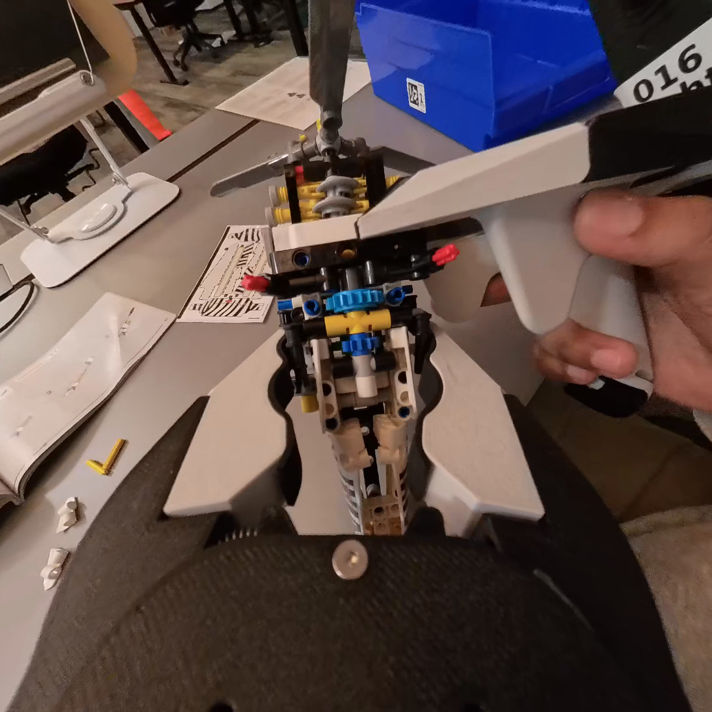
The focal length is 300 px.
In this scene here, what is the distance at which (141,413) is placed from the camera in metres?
0.259

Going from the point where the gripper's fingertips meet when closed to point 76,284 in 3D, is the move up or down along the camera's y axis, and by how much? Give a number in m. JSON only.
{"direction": "up", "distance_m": 0.078}

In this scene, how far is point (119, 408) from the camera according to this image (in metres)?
0.267

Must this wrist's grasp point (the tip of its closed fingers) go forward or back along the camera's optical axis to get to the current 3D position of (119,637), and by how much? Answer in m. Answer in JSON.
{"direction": "back", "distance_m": 0.111}

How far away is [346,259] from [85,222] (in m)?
0.551

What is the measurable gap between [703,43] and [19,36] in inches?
20.54

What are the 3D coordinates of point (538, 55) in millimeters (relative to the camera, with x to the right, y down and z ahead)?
(247, -407, 405)

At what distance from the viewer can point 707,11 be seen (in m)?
0.109

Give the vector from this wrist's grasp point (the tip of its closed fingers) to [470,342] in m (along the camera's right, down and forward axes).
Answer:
(0.086, 0.004, 0.073)

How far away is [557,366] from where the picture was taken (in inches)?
5.91

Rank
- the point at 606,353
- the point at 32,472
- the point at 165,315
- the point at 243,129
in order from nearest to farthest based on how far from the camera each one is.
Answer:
the point at 606,353 < the point at 32,472 < the point at 165,315 < the point at 243,129

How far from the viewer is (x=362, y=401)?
115 millimetres

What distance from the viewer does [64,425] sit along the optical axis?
0.255 metres

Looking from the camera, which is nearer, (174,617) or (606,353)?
(174,617)

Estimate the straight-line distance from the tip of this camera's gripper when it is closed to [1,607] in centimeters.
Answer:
30.5

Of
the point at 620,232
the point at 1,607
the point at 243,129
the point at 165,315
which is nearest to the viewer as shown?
the point at 620,232

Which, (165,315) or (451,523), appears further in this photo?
(165,315)

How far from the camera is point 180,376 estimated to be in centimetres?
27.0

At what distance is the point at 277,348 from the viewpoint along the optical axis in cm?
11.3

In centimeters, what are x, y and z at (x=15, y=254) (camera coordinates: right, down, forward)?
(-53.0, -15.7, 46.5)

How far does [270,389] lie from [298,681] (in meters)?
0.066

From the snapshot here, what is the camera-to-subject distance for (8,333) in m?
0.361

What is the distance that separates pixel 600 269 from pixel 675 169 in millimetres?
36

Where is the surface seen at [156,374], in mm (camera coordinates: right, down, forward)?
(-185, 17, 278)

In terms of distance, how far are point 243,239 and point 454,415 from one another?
1.152ft

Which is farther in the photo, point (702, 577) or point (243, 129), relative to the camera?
point (243, 129)
